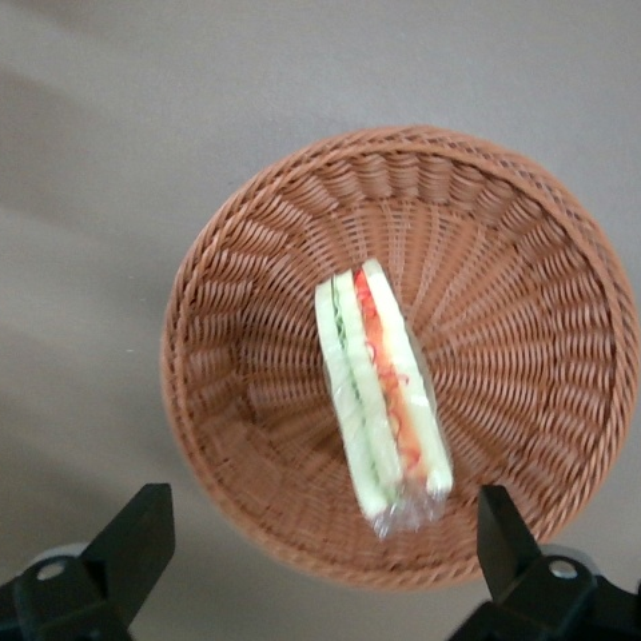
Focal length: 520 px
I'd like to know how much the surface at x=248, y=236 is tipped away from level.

About 60 deg

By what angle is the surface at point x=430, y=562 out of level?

About 55 deg

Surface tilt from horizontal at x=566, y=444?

About 63 deg

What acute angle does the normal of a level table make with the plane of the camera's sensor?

About 79 deg

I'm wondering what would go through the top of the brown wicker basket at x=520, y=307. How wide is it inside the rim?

About 27 cm

